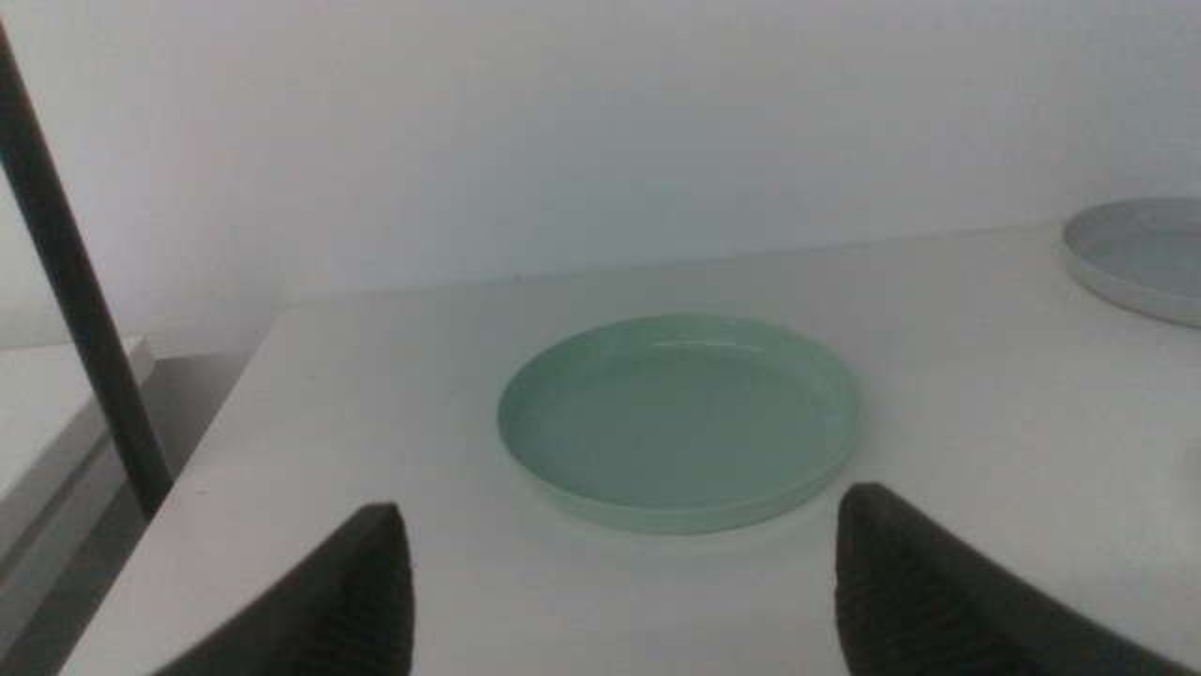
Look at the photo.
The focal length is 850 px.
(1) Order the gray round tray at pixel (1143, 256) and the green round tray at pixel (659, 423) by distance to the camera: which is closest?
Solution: green round tray
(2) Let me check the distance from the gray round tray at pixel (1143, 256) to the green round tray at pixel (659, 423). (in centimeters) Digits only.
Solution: 39.7
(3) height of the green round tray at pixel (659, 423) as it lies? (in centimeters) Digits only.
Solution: 1.7
